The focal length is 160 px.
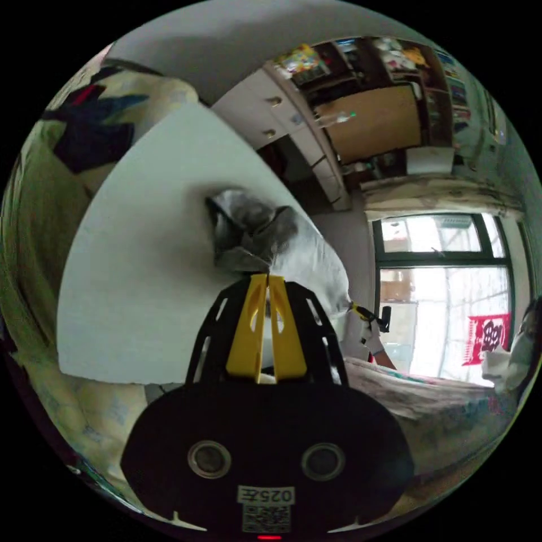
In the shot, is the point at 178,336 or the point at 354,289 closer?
the point at 178,336

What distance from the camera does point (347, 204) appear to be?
5.232 feet

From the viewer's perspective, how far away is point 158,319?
242mm

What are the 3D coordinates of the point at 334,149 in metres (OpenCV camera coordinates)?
(0.581, -1.222, 1.193)

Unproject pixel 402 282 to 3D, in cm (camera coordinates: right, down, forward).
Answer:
(160.2, 8.5, 160.4)

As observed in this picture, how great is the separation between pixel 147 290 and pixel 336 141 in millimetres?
1695

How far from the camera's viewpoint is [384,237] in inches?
69.95

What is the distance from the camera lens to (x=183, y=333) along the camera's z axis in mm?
279

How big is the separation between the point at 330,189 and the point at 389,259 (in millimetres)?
1113

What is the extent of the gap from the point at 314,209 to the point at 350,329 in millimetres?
1502

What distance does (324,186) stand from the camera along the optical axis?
1.401m

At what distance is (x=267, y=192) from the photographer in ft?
1.629

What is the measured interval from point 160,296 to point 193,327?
0.097 meters

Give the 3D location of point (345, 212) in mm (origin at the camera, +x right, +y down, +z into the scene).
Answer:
(841, -749, 1705)

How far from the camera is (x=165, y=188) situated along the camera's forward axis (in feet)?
0.800

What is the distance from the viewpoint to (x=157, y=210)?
0.777 feet

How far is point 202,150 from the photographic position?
0.982 ft

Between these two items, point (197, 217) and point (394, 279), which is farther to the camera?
point (394, 279)

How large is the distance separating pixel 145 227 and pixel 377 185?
6.481ft

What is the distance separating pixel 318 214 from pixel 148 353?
81.91 inches

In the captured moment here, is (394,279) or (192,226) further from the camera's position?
(394,279)
